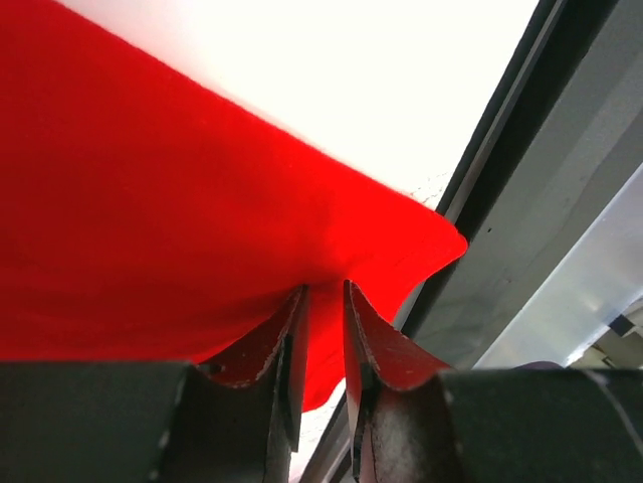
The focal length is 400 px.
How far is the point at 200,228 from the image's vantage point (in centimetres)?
10.6

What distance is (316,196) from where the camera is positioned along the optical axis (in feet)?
0.390

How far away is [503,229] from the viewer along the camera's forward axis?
19.6 cm

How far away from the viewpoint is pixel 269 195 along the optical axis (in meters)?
0.110

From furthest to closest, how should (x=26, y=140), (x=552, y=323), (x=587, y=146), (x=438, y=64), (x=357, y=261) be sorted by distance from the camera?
(x=552, y=323) > (x=587, y=146) > (x=357, y=261) > (x=438, y=64) > (x=26, y=140)

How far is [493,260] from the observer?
21.4 cm

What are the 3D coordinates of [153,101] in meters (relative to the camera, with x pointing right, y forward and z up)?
(-0.036, 0.081, 0.029)

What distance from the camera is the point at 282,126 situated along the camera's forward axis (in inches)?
3.89

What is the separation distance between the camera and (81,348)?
0.115 meters

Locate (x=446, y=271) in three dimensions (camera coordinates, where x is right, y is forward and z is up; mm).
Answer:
(62, 204, -14)

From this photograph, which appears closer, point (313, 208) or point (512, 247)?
point (313, 208)

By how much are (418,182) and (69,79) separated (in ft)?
0.347

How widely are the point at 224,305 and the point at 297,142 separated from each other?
60 millimetres

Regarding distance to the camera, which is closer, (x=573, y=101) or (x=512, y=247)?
(x=573, y=101)

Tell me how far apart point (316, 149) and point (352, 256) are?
0.158 feet

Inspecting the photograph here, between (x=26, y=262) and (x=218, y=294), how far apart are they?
51 mm

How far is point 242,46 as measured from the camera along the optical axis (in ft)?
0.266

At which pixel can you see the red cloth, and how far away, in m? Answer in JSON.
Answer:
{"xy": [151, 200], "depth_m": 0.095}
